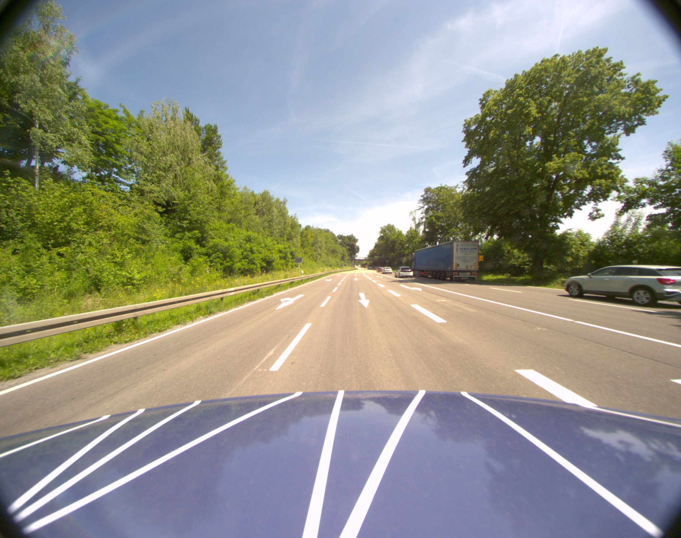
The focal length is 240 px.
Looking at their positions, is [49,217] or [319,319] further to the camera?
[49,217]

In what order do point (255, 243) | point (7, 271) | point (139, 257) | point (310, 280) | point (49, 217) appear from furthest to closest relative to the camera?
point (310, 280) > point (255, 243) > point (139, 257) > point (49, 217) > point (7, 271)

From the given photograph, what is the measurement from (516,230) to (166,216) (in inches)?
1220

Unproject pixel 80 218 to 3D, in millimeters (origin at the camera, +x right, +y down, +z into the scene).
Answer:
(-13361, -2692, 12214)

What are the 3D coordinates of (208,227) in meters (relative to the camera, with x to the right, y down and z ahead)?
(-11.62, -3.85, 20.79)

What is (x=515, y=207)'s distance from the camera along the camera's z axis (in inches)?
777

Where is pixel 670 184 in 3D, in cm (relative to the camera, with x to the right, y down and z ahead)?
(1951, -520, 1418)

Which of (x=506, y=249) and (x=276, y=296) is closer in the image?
(x=276, y=296)

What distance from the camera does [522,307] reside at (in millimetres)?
9327

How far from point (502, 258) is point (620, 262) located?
11250 millimetres

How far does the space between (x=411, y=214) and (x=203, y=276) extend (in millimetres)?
65977

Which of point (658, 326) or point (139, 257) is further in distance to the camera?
point (139, 257)

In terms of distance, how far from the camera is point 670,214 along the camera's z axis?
611 inches

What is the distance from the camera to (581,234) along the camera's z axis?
2306cm

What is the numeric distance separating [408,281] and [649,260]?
17386 mm

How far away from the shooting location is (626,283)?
9.17 meters

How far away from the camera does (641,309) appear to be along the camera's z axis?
8615mm

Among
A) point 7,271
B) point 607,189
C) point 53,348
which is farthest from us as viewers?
point 607,189

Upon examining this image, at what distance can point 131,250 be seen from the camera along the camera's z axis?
1425 centimetres

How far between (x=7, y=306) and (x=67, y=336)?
15.3ft

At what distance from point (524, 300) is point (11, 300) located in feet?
59.1

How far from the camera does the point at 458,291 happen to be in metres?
15.3

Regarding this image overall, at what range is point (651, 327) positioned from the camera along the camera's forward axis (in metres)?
6.04
